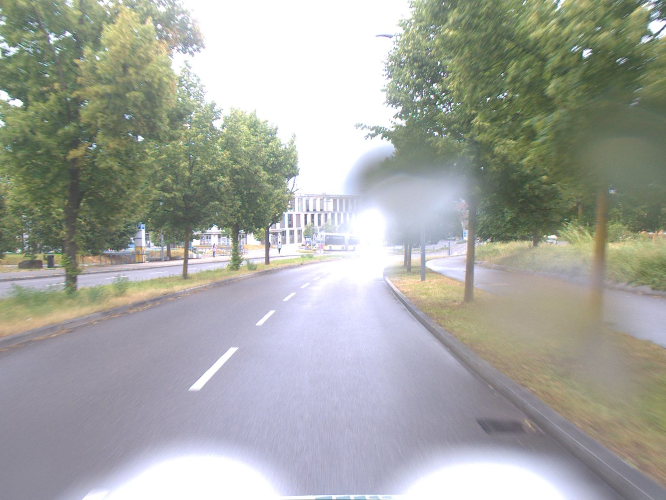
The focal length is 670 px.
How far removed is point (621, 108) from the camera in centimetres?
620

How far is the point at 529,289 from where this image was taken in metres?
19.6

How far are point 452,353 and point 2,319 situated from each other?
7682 millimetres

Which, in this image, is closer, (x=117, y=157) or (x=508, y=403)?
(x=508, y=403)

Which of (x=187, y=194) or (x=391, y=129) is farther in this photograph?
(x=187, y=194)

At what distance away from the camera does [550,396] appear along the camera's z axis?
640 centimetres

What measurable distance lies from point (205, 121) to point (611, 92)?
2014 cm

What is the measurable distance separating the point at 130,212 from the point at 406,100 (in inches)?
291

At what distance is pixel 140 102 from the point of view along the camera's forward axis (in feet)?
43.1

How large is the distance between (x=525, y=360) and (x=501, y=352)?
0.77m

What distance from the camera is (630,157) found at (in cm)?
667

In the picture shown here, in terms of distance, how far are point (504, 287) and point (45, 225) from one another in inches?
1298

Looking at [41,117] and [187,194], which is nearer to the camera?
[41,117]

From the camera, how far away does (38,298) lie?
1418cm

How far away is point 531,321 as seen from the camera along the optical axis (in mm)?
12320

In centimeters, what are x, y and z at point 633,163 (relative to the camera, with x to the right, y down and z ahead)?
(304, -84, 680)

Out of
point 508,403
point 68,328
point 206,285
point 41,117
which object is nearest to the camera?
point 508,403

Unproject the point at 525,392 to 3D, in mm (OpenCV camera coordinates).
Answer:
(1894, 1334, 6615)

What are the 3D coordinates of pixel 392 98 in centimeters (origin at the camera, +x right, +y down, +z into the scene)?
(129, -313, 1451)

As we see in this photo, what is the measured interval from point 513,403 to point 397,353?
10.5ft

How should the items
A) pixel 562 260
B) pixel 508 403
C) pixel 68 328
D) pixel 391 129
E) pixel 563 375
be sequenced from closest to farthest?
pixel 508 403 < pixel 563 375 < pixel 68 328 < pixel 391 129 < pixel 562 260

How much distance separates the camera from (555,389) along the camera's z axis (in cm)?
683

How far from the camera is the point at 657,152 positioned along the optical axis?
6.41m
